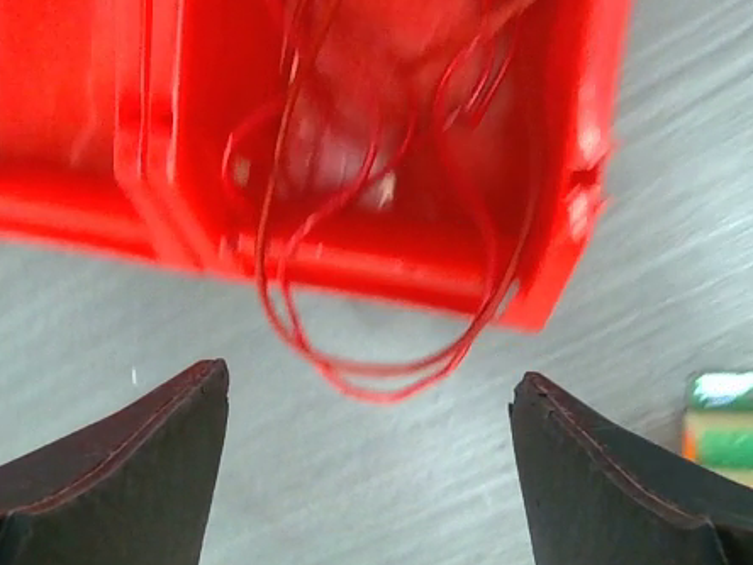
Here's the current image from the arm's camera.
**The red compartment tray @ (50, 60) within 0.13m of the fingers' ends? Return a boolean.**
false

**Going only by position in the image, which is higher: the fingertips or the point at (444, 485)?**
the fingertips

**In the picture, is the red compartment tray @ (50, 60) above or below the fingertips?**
above

